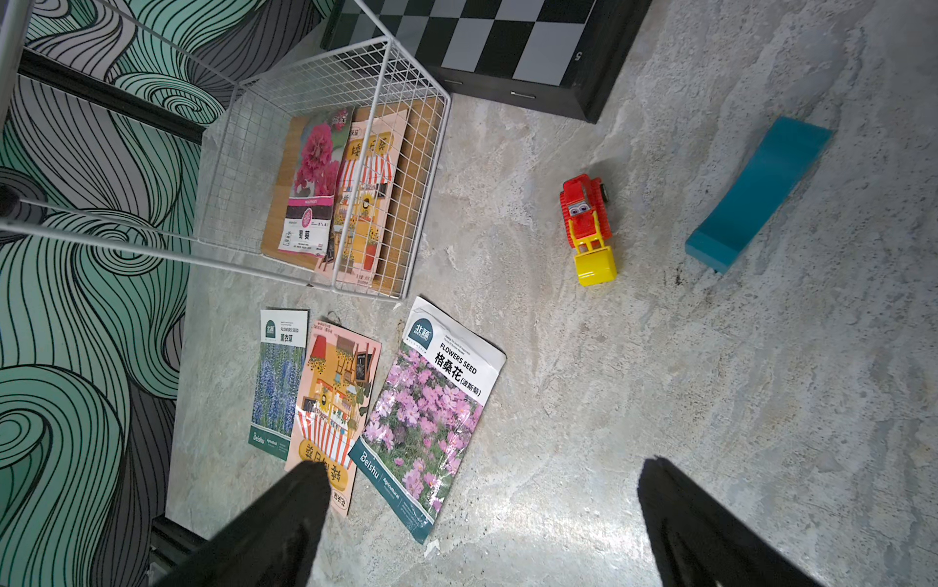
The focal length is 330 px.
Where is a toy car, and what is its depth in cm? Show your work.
Pixel: (584, 198)
Edge pixels: (567, 233), (608, 225)
Span in pixels = √((608 - 567)² + (233 - 225)²) = 42 px
True span ≈ 2.8 cm
Depth = focal length × true span / span in pixels = 330 × 2.8 / 42 = 22.0 cm
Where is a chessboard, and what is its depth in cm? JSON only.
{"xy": [532, 54], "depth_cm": 24.7}
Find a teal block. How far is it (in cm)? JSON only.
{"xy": [789, 149], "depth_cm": 17.5}
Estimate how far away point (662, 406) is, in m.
0.208
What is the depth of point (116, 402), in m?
0.595
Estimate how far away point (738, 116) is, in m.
0.206
